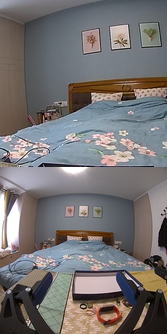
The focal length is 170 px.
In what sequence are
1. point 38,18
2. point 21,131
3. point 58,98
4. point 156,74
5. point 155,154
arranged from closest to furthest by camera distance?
point 155,154 → point 21,131 → point 156,74 → point 58,98 → point 38,18

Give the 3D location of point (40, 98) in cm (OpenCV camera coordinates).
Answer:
(-77.7, 25.6, 301.8)

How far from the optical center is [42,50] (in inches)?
119.73

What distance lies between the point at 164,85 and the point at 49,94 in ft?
6.160

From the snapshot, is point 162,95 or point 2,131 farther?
point 2,131

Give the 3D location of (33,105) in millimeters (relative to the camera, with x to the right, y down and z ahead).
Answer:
(-941, 375, 3084)

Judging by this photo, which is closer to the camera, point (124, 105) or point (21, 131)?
point (21, 131)

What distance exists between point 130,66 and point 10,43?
2.102 meters

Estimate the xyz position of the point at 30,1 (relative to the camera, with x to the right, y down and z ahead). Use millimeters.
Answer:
(-875, -1357, 2453)

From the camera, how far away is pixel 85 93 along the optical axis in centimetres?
256.1

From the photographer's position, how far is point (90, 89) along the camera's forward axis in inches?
100.54

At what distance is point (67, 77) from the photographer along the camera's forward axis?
110.75 inches

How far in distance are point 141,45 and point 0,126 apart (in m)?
2.495

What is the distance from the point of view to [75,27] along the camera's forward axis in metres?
2.801

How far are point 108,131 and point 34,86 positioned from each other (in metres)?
2.337

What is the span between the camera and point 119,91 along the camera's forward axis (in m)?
2.371

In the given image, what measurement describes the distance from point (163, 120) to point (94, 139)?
818 millimetres

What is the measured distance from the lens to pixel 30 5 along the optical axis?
2.570 meters

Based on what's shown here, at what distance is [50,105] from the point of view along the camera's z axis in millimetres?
2925

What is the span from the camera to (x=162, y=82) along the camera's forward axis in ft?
7.109

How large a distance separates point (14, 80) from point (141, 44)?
7.157 feet

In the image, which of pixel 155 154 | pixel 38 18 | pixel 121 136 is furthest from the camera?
pixel 38 18

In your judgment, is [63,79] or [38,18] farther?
[38,18]
